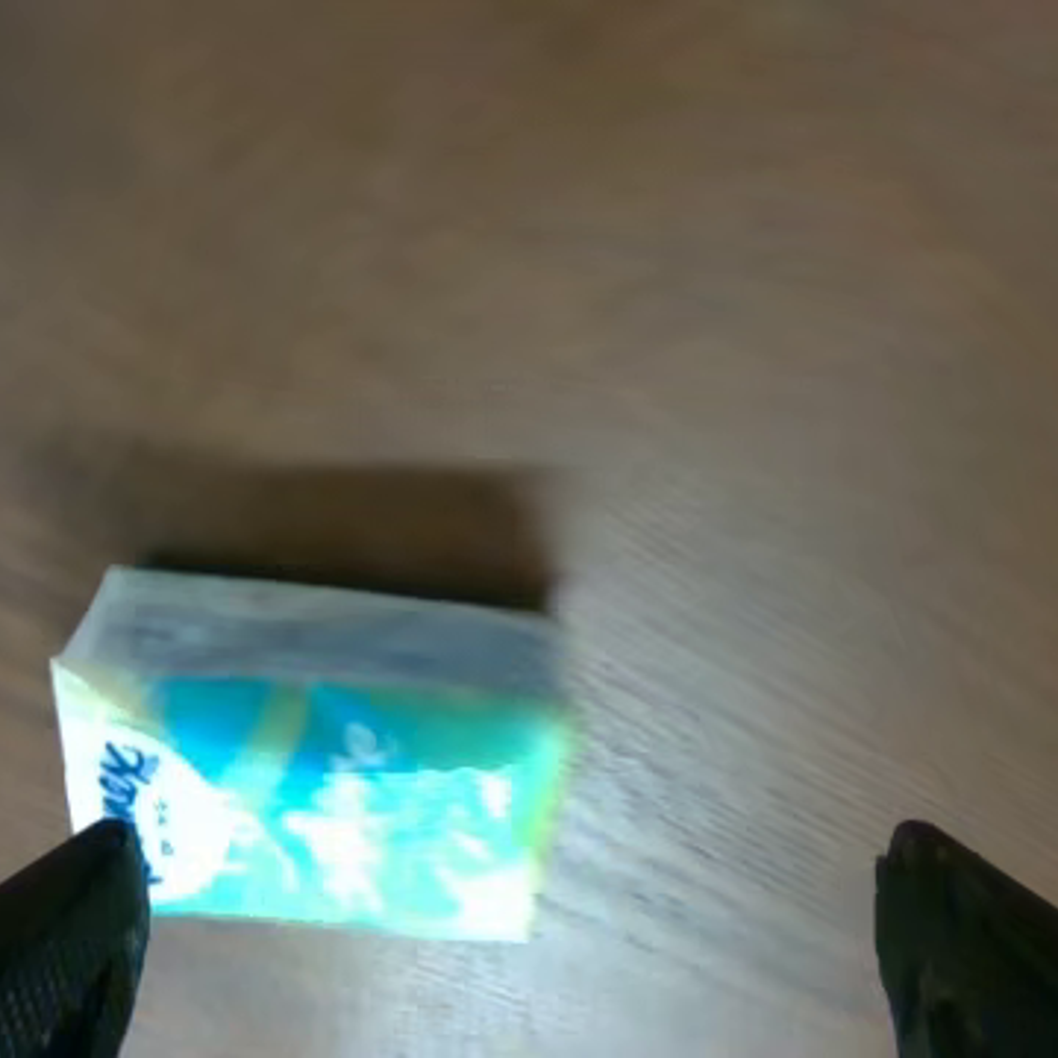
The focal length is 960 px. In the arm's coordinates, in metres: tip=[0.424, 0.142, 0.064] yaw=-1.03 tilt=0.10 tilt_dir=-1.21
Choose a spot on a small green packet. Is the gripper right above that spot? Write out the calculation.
Small green packet: at (318, 756)
Going straight down, the gripper lands at: (464, 559)
Offset right in the picture ≈ -0.022 m
Offset up in the picture ≈ -0.013 m
Picture right, in the arm's axes = (cos(yaw), sin(yaw)) = (cos(-1.03), sin(-1.03)) = (0.515, -0.857)
Picture up, in the arm's axes = (-sin(yaw), cos(yaw)) = (0.857, 0.515)
Move = offset right * picture right + offset up * picture up = -0.022 * (0.515, -0.857) + (-0.013) * (0.857, 0.515) = (-0.022, 0.012) m
Goal = tip + move = (0.424, 0.142) + (-0.022, 0.012) = (0.402, 0.154) m
Length of the move = sqrt((-0.022)^2 + 0.012^2) = 0.025 m
Lined up (within 0.02 m)? 0.025 >= 0.02, so no
